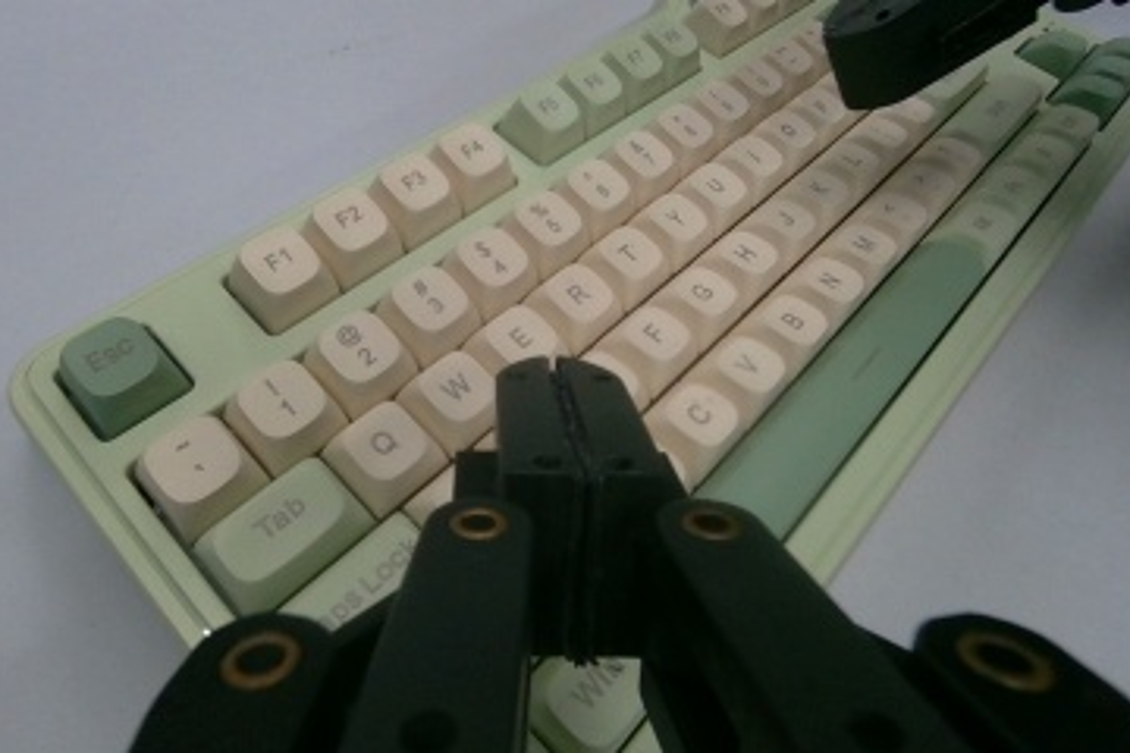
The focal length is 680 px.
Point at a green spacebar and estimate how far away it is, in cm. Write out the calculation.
Pixel: (776, 469)
Edge pixels: (820, 357), (884, 408)
Apparent span = √((884 − 820)² + (408 − 357)²) = 82 px
True span ≈ 1.7 cm
Depth = focal length × true span ÷ apparent span = 680 × 1.7 ÷ 82 = 14.1 cm
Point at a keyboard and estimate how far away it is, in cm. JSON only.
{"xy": [770, 246], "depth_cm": 17.0}
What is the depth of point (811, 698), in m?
0.046
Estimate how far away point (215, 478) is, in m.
0.120
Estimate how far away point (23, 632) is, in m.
0.135
